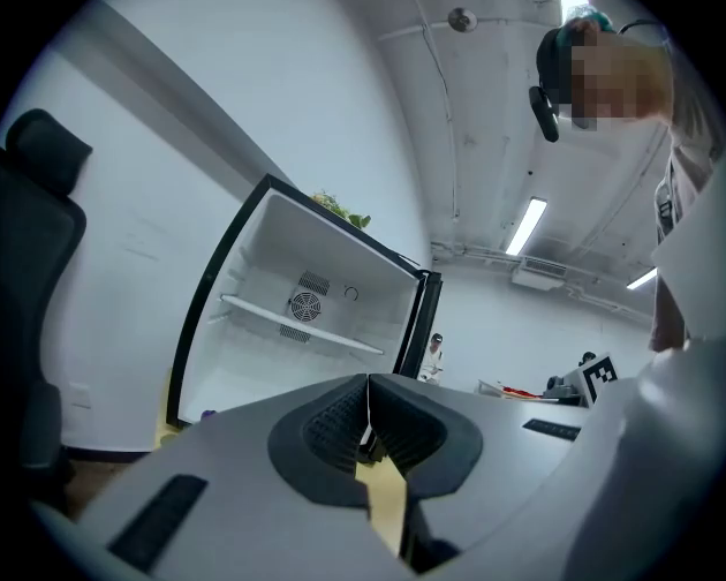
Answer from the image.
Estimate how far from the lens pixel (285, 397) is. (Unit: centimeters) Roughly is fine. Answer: 8 centimeters
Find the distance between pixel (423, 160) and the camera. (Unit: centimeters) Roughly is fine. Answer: 185 centimeters
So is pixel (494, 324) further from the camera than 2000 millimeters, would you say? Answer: Yep
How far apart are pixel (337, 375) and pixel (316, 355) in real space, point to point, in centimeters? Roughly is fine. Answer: 10 centimeters
